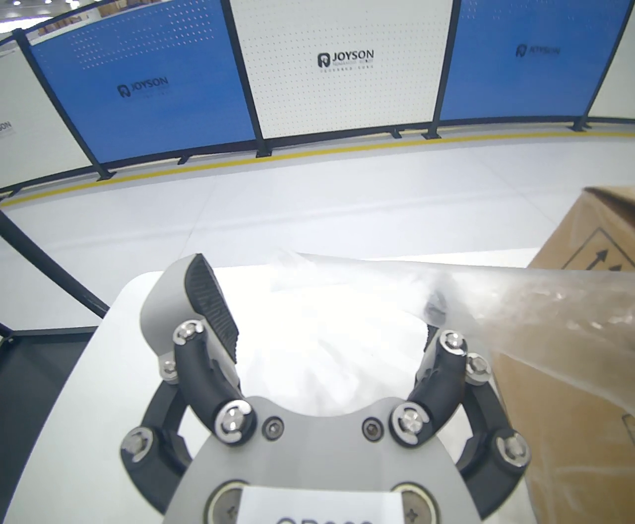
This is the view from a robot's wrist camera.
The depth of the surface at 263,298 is 0.29 m.
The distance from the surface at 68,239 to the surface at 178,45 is 1.43 m.
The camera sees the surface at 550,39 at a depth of 1.53 m.
